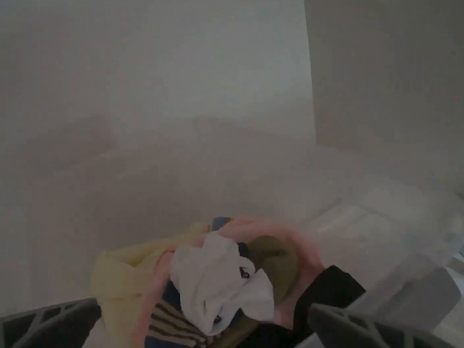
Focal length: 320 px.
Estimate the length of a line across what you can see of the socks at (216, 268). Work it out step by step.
Actual span ≈ 8.7 cm
Edges: (205, 237), (234, 316)
Apparent span = √((234 - 205)² + (316 - 237)²) = 84 px
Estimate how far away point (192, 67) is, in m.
0.576
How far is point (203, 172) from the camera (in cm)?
67.5
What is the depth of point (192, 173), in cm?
66.4
